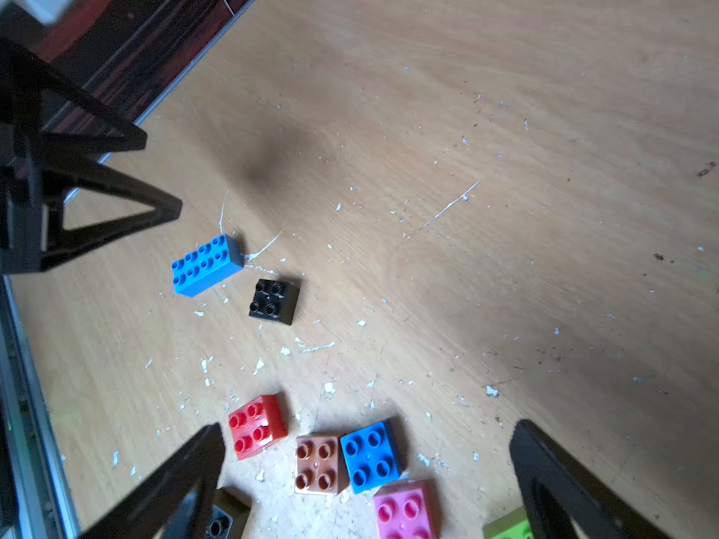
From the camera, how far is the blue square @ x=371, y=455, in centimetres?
About 19.4 centimetres.
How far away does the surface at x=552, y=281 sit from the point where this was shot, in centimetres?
About 21.2 centimetres.
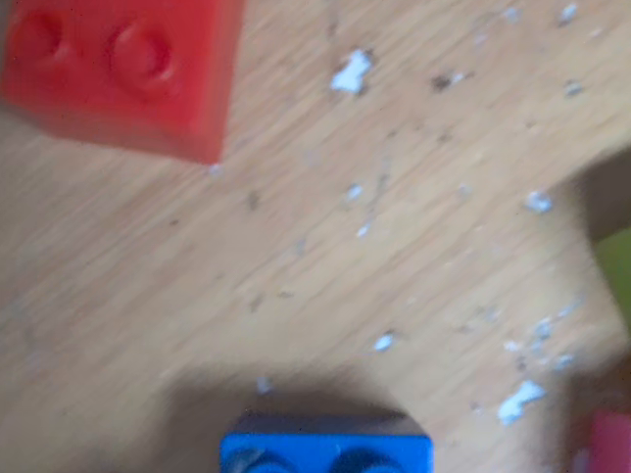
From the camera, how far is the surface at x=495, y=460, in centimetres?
About 11.1 centimetres.
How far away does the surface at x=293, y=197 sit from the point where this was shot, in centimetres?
About 11.8 centimetres.
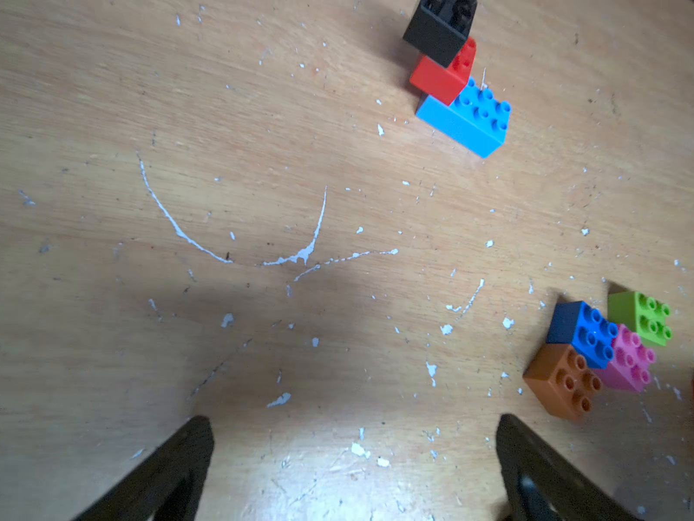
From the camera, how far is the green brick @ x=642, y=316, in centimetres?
About 21.7 centimetres.
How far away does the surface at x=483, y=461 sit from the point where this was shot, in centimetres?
About 17.4 centimetres.
